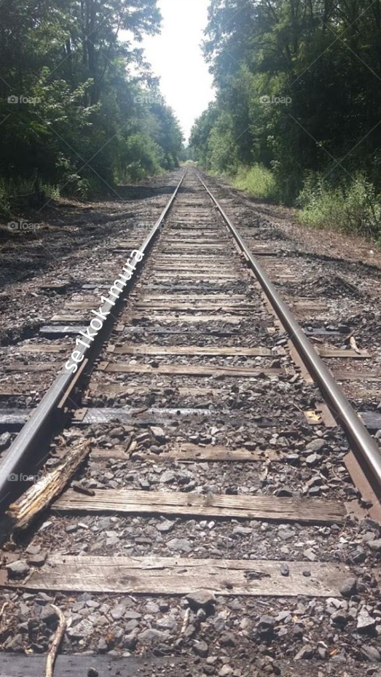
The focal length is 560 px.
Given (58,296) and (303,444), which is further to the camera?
(58,296)

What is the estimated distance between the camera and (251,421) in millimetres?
3449

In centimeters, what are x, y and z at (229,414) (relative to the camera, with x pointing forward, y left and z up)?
(354, -25, -48)

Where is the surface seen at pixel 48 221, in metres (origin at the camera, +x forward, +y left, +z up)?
(14.01, 3.58, 2.96)

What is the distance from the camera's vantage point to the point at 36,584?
2114 mm

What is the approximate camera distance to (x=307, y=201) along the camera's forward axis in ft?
57.0

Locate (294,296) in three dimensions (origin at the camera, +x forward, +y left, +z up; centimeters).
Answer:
(648, -120, 49)

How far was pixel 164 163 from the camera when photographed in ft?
248

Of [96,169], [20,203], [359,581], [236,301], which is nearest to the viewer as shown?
[359,581]

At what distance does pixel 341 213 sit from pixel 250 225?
2139mm

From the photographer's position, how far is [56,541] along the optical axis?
93.4 inches

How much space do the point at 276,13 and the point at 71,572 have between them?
25360 millimetres

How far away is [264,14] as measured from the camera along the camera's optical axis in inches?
921

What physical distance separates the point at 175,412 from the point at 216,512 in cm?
105

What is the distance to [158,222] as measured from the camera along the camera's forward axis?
12072 mm

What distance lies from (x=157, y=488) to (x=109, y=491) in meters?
0.23

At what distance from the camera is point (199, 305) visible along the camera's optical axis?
239 inches

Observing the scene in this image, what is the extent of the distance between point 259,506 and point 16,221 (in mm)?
11617

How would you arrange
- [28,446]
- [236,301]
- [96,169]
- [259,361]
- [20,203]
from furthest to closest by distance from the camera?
1. [96,169]
2. [20,203]
3. [236,301]
4. [259,361]
5. [28,446]

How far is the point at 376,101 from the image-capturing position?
16645 mm

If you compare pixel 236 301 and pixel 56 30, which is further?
pixel 56 30

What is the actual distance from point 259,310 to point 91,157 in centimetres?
2018
